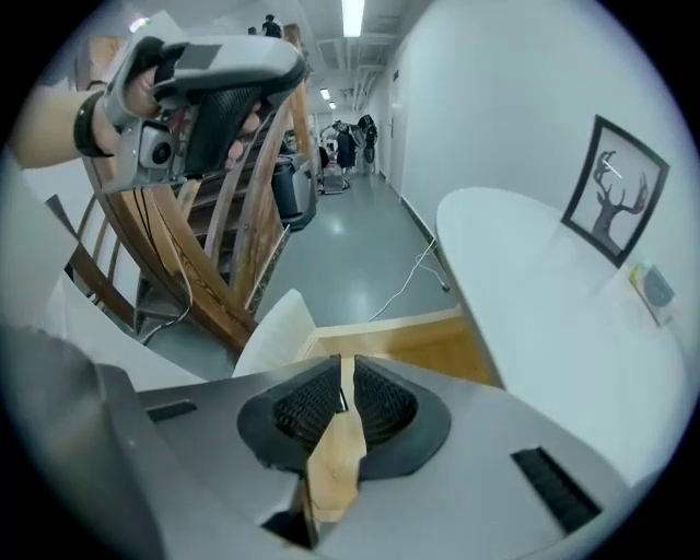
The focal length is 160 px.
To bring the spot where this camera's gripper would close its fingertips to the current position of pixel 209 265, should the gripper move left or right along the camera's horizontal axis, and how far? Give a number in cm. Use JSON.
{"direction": "left", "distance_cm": 48.3}

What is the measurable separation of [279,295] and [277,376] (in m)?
1.10

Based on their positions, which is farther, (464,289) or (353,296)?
(353,296)

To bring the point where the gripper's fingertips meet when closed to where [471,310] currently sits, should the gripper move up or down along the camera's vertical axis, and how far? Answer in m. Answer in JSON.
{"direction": "up", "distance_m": 0.035}

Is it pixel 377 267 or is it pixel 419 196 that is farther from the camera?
pixel 419 196

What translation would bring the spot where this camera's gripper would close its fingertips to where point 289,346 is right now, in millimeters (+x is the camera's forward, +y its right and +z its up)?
(67, -60, -25)

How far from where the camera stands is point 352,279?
1164 millimetres

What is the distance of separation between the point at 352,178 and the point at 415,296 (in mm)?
3023

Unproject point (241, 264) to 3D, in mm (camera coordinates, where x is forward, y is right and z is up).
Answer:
(853, -618, 75)

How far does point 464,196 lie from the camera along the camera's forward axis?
195 millimetres

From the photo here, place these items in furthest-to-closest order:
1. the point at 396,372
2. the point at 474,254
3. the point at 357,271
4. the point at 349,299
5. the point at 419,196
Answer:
the point at 419,196 → the point at 357,271 → the point at 349,299 → the point at 474,254 → the point at 396,372

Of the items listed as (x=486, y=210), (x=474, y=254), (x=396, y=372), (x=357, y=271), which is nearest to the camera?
(x=396, y=372)

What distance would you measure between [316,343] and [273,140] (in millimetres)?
1697

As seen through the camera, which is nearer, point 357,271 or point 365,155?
point 357,271

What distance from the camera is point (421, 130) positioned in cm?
124.7

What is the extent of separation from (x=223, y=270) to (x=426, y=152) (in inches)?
74.83

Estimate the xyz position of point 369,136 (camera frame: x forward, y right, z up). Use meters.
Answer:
(3.103, 0.473, 3.244)

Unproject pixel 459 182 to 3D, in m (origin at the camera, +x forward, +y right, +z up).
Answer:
(0.870, 0.726, 0.621)

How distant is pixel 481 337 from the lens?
67 mm

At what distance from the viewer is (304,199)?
1.64 meters

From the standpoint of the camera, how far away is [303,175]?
4.971 feet

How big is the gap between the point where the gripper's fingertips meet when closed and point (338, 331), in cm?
11.3

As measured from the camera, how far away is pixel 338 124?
2.33 meters

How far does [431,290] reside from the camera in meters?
1.04

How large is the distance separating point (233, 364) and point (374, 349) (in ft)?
2.45

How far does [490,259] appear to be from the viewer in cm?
10.2

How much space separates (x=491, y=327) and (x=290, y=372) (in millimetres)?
109
